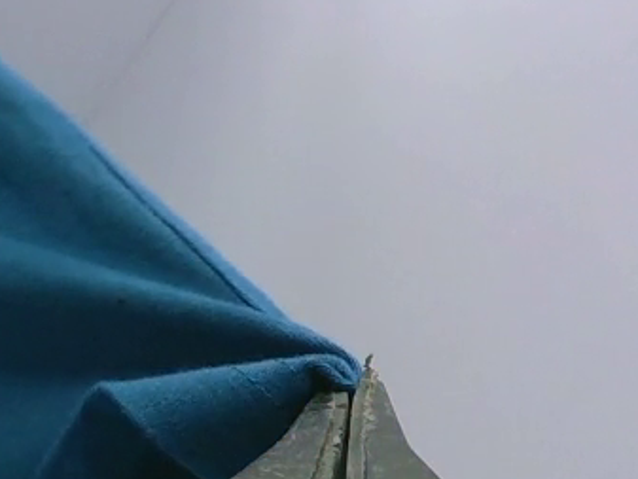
Operator: Please tell me the depth of pixel <173, 474> as seen from the camera. (in cm)
Robot: 13.8 cm.
Operator: Depth to pixel <69, 17>, please. (in cm)
Robot: 101.1 cm.
Operator: I need to know which is nearer the camera, pixel <442, 218> or pixel <148, 93>.
Robot: Pixel <442, 218>.
Operator: Tell me the distance from the viewpoint to pixel <29, 237>. (in cm)
Robot: 18.1 cm.
Operator: How far away from the viewer does pixel <114, 2> sit, in cm?
Robot: 103.4 cm.
Operator: Compute the depth of pixel <334, 69> in camera coordinates. (in cm)
Robot: 91.0 cm.
Operator: Measure pixel <442, 218> to pixel <148, 93>, straight line. (in cm)
Robot: 50.2 cm.
